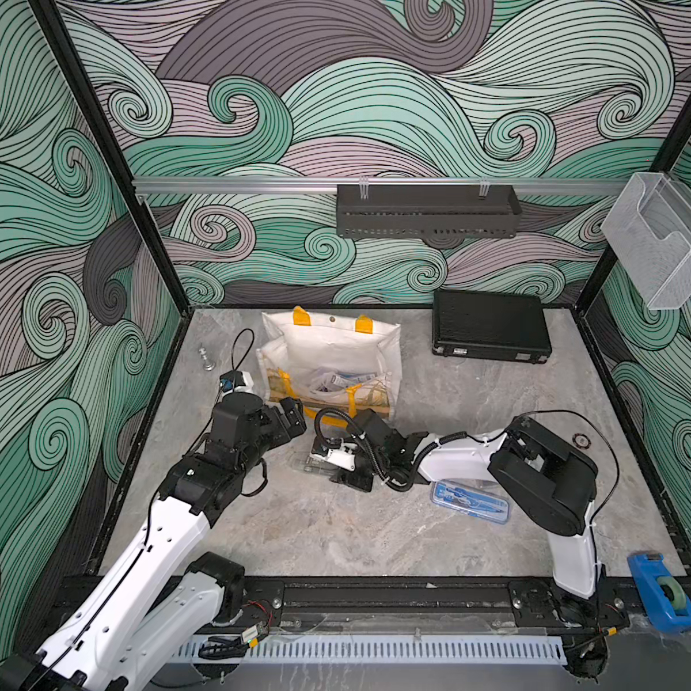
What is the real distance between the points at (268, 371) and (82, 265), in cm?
42.4
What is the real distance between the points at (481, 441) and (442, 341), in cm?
53.1
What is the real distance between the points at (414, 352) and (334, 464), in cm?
42.9
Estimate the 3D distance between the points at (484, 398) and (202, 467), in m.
0.71
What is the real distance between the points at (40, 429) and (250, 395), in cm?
42.1
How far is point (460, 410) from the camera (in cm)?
101.9
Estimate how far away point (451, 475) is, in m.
0.63
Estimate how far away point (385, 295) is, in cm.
126.4
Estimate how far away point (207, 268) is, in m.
1.18
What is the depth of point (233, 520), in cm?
84.8
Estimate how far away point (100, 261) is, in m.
0.90
